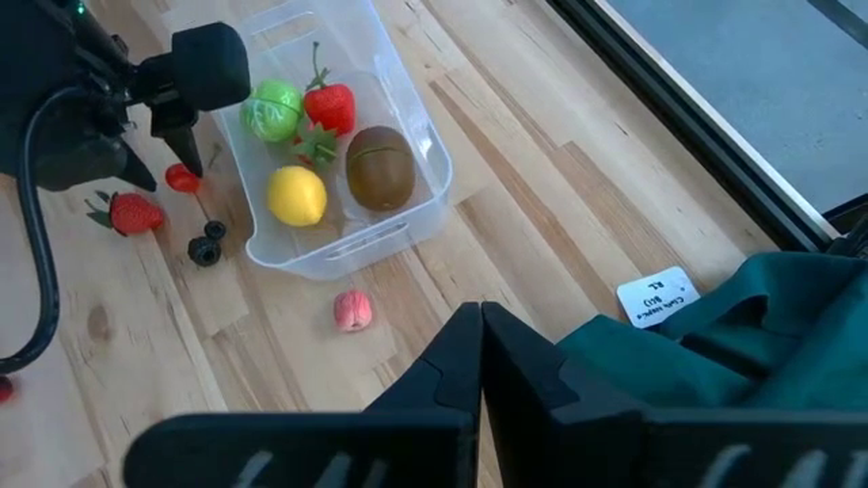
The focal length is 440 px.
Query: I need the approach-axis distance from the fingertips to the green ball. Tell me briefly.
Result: Estimated 27.6cm.
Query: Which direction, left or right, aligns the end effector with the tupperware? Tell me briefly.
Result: From what I can see, left.
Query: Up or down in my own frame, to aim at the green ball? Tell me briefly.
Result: Up.
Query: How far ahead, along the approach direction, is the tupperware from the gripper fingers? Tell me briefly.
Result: 21.5cm ahead.
